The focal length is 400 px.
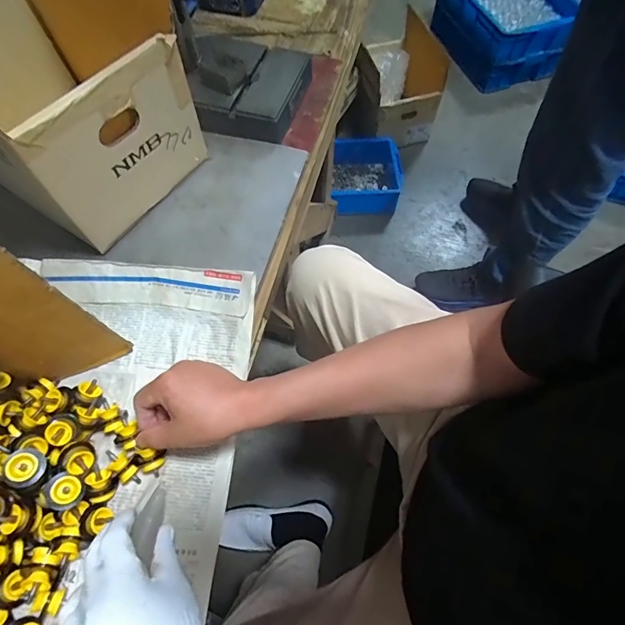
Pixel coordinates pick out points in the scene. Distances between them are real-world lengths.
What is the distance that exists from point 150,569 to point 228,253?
1.248 feet

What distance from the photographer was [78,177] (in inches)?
18.41

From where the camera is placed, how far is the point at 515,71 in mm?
1634

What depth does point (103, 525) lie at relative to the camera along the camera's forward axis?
1.316 ft

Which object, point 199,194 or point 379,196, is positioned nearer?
point 199,194

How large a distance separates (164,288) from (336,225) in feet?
2.932

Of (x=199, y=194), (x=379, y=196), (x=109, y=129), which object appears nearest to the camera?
(x=109, y=129)

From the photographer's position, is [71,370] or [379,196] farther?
[379,196]

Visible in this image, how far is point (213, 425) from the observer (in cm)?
38.8

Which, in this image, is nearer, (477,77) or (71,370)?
(71,370)

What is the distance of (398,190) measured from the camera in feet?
4.168

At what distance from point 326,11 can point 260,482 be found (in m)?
1.112

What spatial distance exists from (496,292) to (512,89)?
110.5 cm

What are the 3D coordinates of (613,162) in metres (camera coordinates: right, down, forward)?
(0.547, -0.273, 0.728)

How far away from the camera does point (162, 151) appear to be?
0.555 meters

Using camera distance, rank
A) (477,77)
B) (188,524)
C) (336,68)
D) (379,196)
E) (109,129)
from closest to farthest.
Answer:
1. (188,524)
2. (109,129)
3. (336,68)
4. (379,196)
5. (477,77)

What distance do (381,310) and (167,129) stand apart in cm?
37.6

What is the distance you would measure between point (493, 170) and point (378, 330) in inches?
48.45

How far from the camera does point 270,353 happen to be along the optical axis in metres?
1.151

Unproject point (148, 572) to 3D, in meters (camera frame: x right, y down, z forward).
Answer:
(-0.146, 0.230, 0.356)

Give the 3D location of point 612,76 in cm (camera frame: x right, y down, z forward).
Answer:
(47.4, -37.4, 63.5)

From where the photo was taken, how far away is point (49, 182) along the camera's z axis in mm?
446

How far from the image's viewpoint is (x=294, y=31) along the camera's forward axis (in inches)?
33.06
